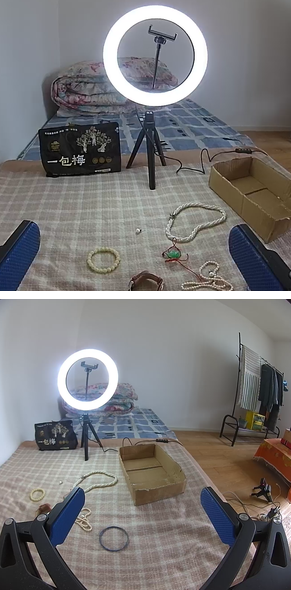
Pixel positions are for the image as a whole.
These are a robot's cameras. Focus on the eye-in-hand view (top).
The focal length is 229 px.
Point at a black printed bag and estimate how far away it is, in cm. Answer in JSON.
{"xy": [79, 154], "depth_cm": 64.1}
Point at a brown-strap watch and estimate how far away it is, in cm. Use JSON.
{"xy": [146, 288], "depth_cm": 32.7}
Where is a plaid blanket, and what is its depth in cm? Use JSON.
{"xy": [65, 206], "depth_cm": 52.4}
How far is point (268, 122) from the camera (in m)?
1.969
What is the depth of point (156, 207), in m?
0.521
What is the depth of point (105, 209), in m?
0.517
